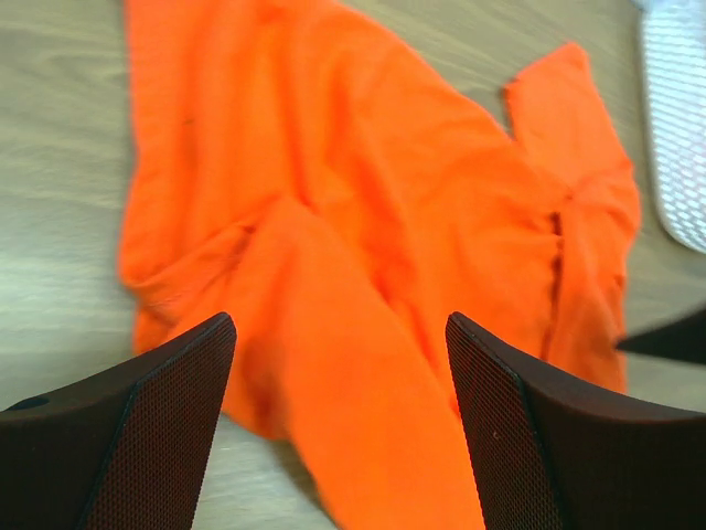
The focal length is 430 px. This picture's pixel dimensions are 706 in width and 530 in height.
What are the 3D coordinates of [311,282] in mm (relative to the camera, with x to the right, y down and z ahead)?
(-24, 6, 228)

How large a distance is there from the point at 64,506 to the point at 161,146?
0.184m

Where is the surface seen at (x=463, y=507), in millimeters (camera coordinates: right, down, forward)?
(63, 137, 249)

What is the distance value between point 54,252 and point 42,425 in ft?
0.512

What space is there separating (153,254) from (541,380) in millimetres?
179

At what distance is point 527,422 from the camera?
8.2 cm

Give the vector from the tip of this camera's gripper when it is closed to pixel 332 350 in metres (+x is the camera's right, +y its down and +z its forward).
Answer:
(-0.007, 0.025, 0.078)

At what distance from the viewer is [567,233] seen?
37.2 centimetres

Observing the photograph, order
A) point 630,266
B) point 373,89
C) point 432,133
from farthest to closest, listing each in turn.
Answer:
point 630,266 → point 432,133 → point 373,89

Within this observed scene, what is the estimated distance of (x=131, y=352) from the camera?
197 mm

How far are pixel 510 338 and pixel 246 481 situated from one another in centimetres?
21.1

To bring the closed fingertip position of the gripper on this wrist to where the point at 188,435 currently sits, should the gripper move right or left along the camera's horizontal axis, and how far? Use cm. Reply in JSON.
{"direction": "left", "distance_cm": 3.8}

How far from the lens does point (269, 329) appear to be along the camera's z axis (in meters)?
0.217

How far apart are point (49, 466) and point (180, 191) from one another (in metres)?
0.172

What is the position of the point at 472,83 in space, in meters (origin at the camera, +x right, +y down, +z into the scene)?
(0.095, -0.154, 0.352)

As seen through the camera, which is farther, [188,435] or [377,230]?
[377,230]

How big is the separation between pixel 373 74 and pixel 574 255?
22.5cm

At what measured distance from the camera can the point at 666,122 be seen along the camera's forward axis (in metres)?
0.502

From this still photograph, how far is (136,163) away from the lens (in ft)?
0.685

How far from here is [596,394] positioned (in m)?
0.080

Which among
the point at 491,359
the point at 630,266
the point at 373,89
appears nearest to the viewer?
the point at 491,359

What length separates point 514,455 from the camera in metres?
0.089

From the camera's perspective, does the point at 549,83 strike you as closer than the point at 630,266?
Yes

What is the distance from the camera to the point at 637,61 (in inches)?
20.62

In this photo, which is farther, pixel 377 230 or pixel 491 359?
pixel 377 230

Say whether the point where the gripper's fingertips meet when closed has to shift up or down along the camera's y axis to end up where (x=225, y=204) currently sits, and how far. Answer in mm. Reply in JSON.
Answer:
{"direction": "up", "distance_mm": 50}

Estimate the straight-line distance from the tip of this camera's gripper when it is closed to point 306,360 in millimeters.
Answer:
80
